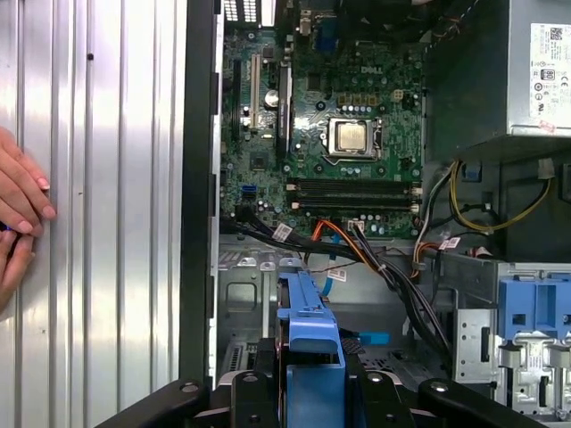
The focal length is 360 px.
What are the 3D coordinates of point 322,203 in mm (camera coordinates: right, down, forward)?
(45, -18, 417)

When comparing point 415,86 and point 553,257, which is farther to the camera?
point 415,86

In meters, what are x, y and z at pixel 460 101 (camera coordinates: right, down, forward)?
(0.183, -0.122, 0.362)

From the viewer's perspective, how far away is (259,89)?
41.6 cm

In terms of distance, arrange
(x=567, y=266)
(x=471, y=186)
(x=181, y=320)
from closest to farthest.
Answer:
(x=181, y=320), (x=567, y=266), (x=471, y=186)

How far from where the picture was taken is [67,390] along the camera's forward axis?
0.424 metres

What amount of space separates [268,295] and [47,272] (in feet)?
0.877

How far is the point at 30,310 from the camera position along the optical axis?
421 millimetres

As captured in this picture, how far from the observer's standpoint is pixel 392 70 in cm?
43.0

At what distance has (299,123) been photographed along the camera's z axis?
16.68 inches

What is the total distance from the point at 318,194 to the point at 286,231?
0.285 feet

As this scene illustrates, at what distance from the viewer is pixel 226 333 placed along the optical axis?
0.428 m

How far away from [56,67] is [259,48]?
24.7 centimetres

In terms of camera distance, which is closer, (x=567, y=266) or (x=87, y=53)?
(x=567, y=266)

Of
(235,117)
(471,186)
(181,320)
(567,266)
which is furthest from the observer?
(471,186)

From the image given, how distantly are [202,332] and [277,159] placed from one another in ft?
0.752

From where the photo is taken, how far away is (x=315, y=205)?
417mm

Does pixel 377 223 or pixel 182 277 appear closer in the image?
pixel 182 277

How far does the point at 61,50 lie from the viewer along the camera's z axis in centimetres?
42.5

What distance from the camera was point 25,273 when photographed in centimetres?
42.0

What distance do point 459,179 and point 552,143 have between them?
0.136 m

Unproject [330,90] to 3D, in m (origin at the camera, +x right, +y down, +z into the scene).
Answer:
(0.056, -0.155, 0.425)

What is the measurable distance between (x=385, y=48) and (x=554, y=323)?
34.2 cm
